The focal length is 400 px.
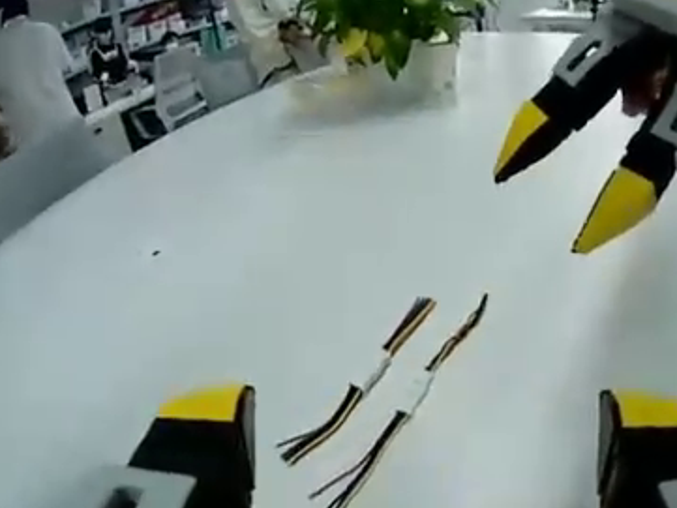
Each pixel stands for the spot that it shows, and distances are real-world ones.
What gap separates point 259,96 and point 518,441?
117.8 cm

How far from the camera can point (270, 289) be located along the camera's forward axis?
0.358 meters

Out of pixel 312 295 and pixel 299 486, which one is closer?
pixel 299 486

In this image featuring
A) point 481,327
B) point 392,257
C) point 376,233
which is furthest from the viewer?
point 376,233

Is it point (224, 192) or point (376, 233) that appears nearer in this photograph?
point (376, 233)

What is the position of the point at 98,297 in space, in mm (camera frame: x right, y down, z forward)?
(-296, 59, 417)

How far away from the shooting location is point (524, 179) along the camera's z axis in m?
0.413

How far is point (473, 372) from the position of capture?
0.777 feet

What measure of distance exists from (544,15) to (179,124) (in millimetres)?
3230

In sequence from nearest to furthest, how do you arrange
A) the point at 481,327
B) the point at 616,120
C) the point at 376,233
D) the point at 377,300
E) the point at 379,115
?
the point at 481,327 → the point at 377,300 → the point at 376,233 → the point at 616,120 → the point at 379,115

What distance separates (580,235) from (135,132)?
10.356 ft

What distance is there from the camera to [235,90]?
8.835 feet

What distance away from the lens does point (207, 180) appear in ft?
2.065

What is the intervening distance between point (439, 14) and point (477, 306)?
61.3 cm

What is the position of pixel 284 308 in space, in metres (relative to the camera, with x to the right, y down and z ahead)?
(-0.047, 0.046, 0.333)

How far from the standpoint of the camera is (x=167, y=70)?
8.197 ft

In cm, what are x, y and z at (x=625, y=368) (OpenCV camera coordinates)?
(17.5, 8.0, 19.7)

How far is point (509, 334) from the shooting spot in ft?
0.826

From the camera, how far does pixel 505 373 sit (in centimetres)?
22.7

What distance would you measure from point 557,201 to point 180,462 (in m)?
0.398

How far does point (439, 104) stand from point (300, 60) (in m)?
0.911

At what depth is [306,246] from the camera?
0.403m

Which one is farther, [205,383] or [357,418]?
[205,383]
